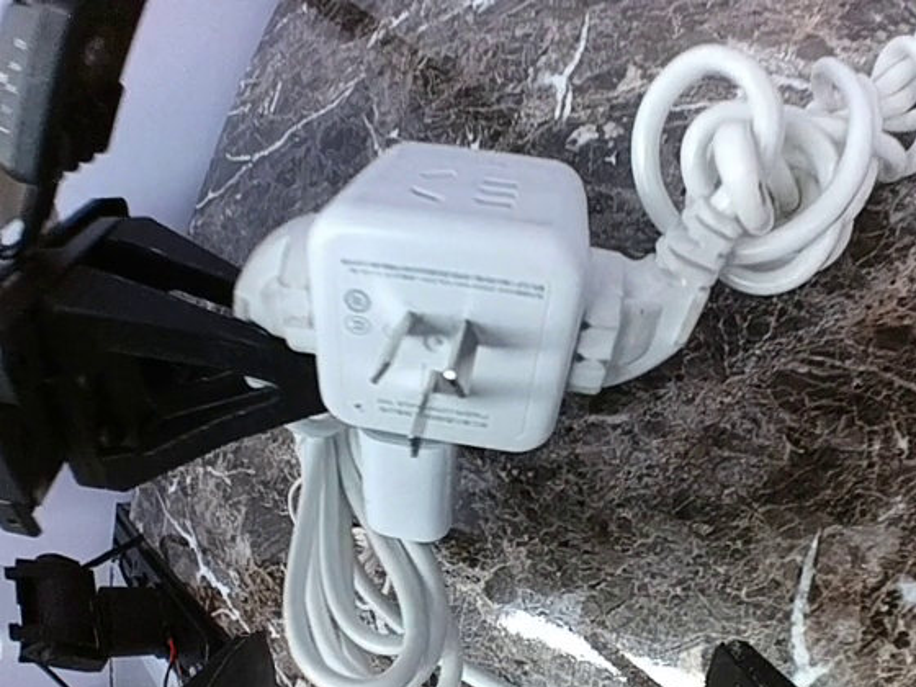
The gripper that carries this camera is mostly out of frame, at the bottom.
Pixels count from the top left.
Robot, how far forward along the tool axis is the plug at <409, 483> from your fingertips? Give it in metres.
About 0.057 metres

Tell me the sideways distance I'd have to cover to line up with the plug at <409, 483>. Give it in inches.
Left by 1.0 inches

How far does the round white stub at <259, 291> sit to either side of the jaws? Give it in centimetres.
Left by 6.0 centimetres

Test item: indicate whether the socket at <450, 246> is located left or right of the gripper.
Left

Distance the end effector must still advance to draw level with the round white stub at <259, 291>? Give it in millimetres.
About 59 millimetres

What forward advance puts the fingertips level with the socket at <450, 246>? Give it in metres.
About 0.041 metres

